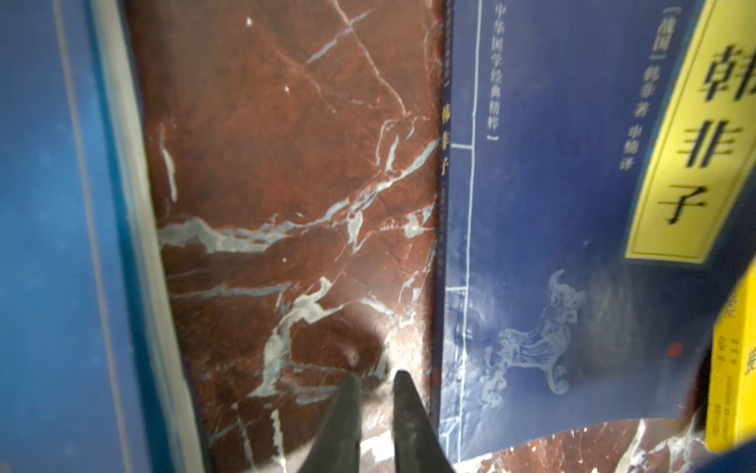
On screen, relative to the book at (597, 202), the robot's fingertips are lower.
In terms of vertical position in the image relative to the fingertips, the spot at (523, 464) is further down.
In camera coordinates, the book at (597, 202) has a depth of 10.5 cm.
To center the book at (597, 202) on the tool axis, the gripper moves 8.8 cm to the right and 5.1 cm up.
